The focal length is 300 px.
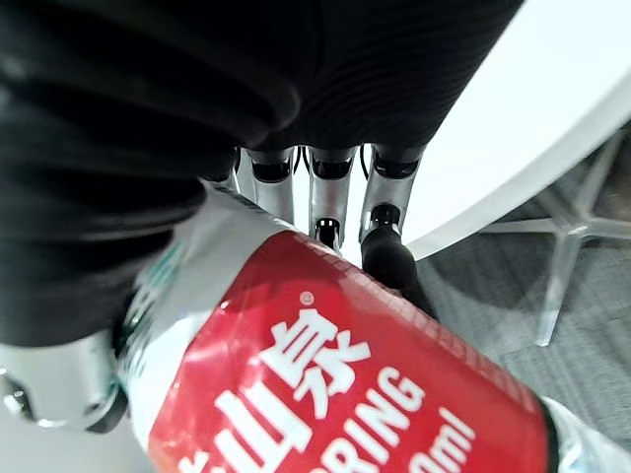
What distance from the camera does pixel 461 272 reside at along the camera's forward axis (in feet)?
2.453

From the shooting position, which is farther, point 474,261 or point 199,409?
point 474,261

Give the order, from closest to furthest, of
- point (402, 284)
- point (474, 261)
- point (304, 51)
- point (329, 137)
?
point (304, 51) < point (329, 137) < point (402, 284) < point (474, 261)

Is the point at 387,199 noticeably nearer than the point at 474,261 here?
Yes

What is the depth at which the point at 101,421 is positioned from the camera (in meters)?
0.067

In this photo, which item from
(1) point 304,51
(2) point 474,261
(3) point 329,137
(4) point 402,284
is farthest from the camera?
(2) point 474,261

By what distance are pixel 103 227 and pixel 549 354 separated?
0.713 metres

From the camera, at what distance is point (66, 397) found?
6.2cm

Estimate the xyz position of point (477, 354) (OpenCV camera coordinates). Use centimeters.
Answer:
(4.1, 2.5, 7.1)

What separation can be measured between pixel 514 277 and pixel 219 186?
2.406 ft

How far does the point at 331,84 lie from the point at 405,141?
0.119 feet

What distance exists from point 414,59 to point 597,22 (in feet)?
0.413

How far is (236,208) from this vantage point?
7.9 centimetres

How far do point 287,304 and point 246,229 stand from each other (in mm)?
23

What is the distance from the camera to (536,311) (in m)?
0.578

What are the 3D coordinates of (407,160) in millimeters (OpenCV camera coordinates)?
(36, -31, 104)

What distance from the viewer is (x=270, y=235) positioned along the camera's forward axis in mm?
75

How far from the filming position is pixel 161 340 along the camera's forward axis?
6.3cm

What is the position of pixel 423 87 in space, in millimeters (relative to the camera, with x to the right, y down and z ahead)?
(24, -33, 60)

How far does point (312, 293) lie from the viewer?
6.6 centimetres

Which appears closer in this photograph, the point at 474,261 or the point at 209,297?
the point at 209,297

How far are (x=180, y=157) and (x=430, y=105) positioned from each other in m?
0.055

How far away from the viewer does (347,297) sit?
66 mm
